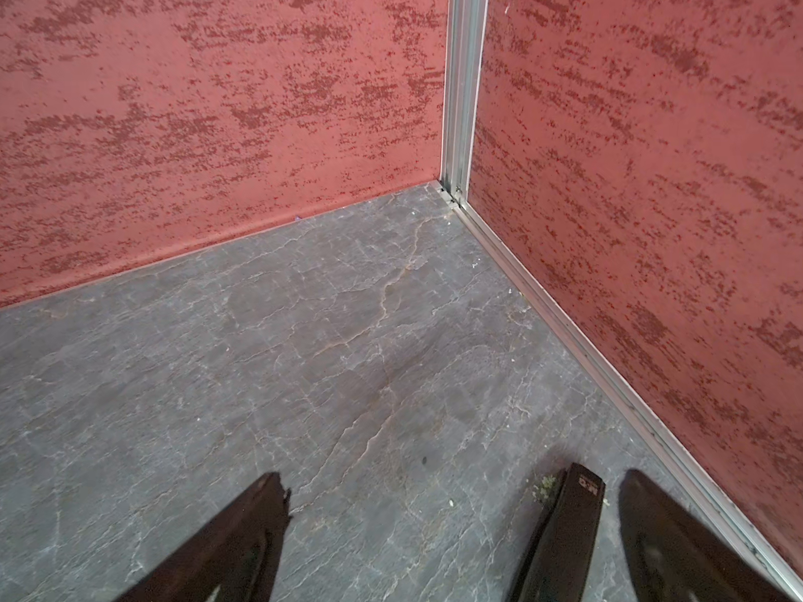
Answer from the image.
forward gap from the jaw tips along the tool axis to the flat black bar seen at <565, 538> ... 7 cm
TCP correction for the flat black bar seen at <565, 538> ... 7 cm right / 14 cm down
